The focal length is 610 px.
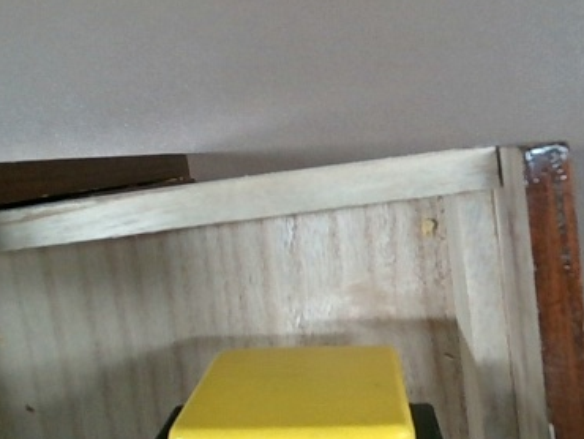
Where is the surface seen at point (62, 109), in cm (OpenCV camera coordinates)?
(-12.1, -5.8, 33.3)

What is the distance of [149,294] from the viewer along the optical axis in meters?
0.171

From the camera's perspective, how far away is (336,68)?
0.300 m

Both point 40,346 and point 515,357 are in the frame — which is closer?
point 515,357

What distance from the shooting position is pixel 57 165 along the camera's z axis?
19.9 centimetres

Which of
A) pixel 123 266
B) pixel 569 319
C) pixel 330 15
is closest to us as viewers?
pixel 569 319

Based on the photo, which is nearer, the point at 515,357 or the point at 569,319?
the point at 569,319

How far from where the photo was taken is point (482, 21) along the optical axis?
0.284 m

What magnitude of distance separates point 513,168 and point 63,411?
0.136 m

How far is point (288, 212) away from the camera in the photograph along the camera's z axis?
149 millimetres

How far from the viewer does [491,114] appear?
0.945 feet

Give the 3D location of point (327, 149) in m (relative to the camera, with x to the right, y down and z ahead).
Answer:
(0.018, -0.035, 0.305)

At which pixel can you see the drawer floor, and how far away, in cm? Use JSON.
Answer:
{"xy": [26, 318], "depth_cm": 17.1}

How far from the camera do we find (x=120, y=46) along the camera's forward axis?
0.321 meters

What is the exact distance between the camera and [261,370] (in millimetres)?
154

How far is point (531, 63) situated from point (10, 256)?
235mm

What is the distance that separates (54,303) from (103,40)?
0.636 ft
